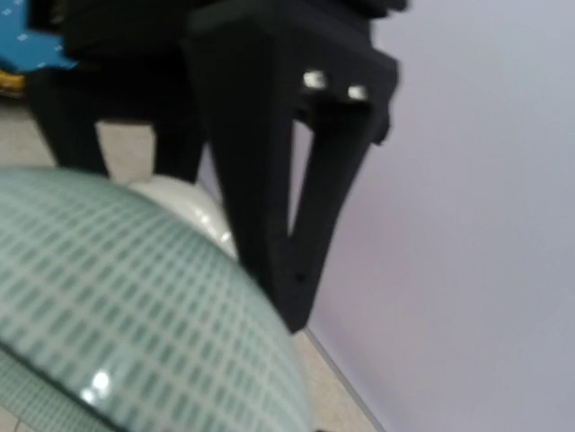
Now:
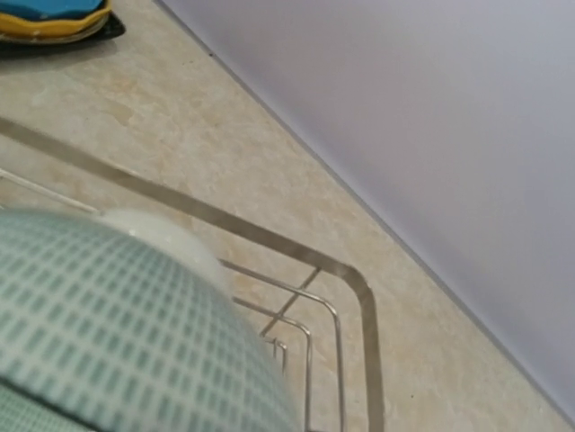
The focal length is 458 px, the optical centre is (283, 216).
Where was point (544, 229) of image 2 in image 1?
[452, 349]
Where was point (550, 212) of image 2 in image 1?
[459, 335]
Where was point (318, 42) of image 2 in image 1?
hidden
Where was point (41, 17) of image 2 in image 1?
[17, 71]
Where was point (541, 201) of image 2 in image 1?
[452, 323]
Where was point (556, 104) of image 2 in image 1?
[478, 239]
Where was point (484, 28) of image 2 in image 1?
[424, 160]
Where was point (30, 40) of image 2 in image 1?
[2, 89]
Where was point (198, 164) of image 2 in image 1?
hidden
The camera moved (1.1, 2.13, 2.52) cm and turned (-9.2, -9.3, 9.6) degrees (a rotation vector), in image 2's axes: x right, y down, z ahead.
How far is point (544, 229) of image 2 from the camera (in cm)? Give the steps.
In image 1: (452, 349)
Lens distortion: too large to triangulate
Estimated depth ≈ 48.6 cm
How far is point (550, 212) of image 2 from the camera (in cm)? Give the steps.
In image 1: (459, 335)
Lens distortion: too large to triangulate
Estimated depth ≈ 47.6 cm
